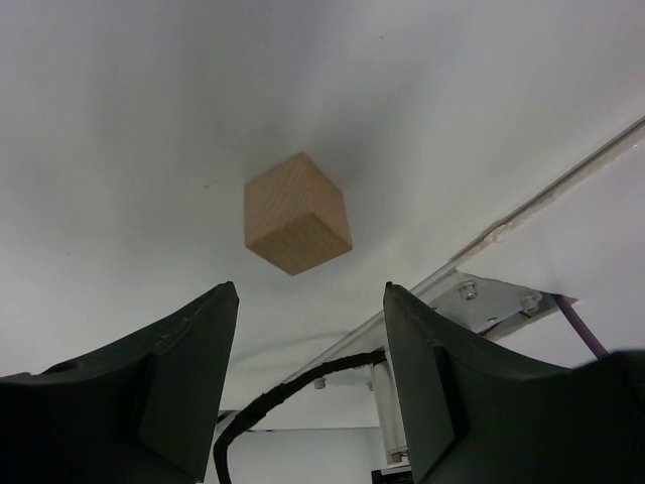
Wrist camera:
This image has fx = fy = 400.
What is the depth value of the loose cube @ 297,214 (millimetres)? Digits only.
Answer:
133
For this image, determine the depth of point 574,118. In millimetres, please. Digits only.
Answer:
148
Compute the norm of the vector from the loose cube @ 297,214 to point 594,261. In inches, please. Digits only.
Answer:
7.9
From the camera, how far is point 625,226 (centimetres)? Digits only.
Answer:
20.7
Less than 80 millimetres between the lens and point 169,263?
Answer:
No.
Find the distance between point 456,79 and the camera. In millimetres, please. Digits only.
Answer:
128
